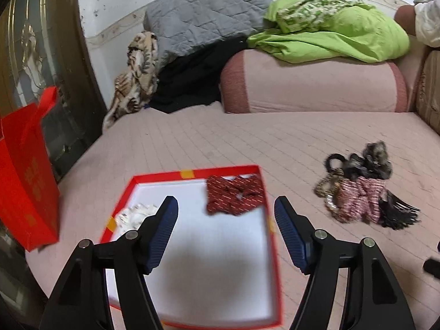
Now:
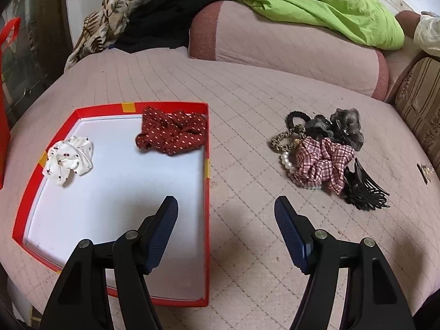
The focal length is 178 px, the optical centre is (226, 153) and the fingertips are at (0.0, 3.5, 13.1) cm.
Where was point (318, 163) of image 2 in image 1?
[356, 201]
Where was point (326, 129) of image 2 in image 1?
[360, 166]
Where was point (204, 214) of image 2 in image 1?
[272, 261]
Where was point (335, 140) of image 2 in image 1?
[369, 174]
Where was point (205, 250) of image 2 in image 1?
[276, 287]
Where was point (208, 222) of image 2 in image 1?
[277, 267]
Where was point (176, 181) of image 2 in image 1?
[245, 236]
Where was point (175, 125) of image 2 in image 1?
[237, 190]
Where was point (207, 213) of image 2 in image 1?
[275, 260]
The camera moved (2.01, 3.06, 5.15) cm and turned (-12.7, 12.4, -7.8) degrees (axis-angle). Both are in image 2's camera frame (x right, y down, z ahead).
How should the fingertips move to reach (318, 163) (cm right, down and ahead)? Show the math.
In image 1: (356, 201)
Lens distortion: too large to triangulate
Depth by eye ≈ 20.3 cm
Right of the camera ≈ 11.5 cm
Down from the camera ≈ 1.3 cm
Offset = (right, down, depth) - fingertips = (11.5, 1.3, 20.3) - (0.0, 3.5, 13.1) = (11.5, -2.2, 7.2) cm
Between the fingers? no
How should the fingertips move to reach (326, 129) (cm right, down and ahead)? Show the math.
In image 1: (360, 166)
Lens distortion: too large to triangulate
Depth by eye ≈ 26.3 cm
Right of the camera ≈ 16.7 cm
Down from the camera ≈ -4.0 cm
Offset = (right, down, depth) - fingertips = (16.7, -4.0, 26.3) - (0.0, 3.5, 13.1) = (16.7, -7.5, 13.2) cm
Between the fingers? no
